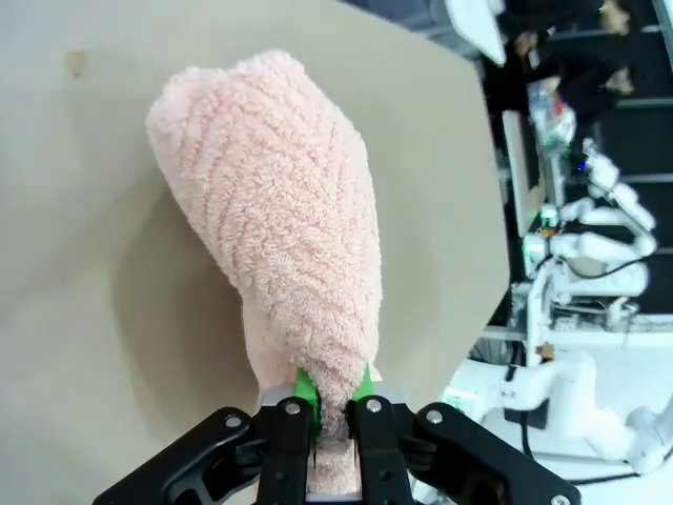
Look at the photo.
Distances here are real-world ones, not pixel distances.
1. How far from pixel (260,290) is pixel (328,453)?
They're about 0.062 m apart.
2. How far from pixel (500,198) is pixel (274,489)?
They're about 0.991 m apart.
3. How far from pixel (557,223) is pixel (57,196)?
They're about 2.679 m apart.
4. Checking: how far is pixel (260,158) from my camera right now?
I'd estimate 0.117 m.
